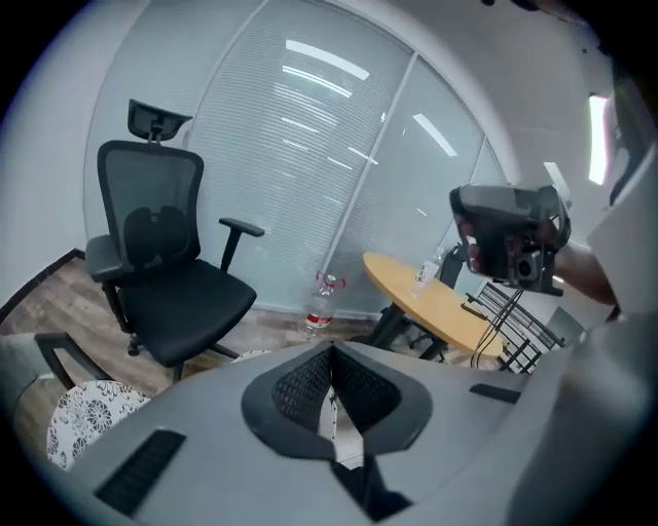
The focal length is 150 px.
What's the range from the camera to the spot at (x=210, y=290)? -> Around 58.6 centimetres.
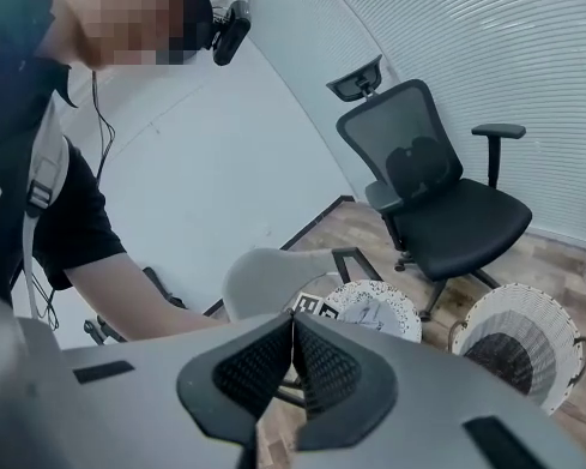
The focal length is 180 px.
What's the range from the camera to the spot at (x=363, y=295)? -> Around 61.8 centimetres.
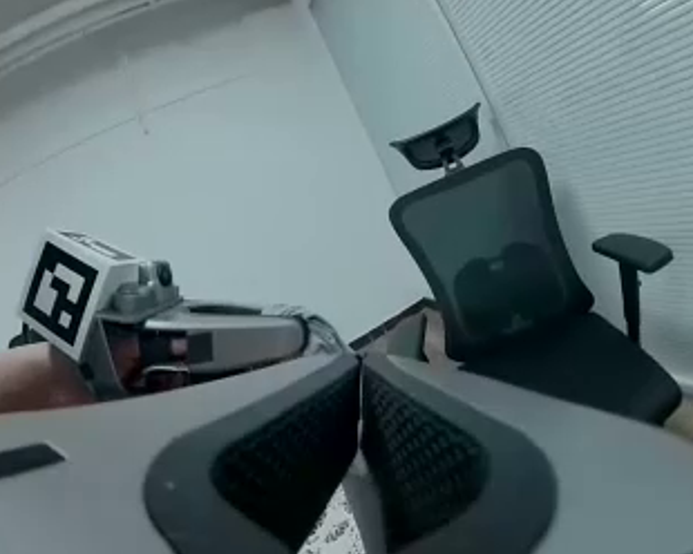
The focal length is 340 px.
What's the range from the camera to the spot at (x=399, y=54)? -> Around 136.6 centimetres.
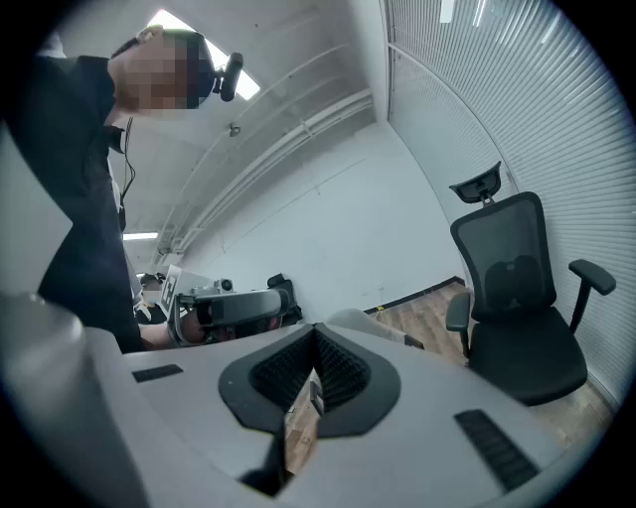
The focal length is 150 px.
What's the range from the camera to the spot at (x=341, y=129)? -> Around 202.5 centimetres.
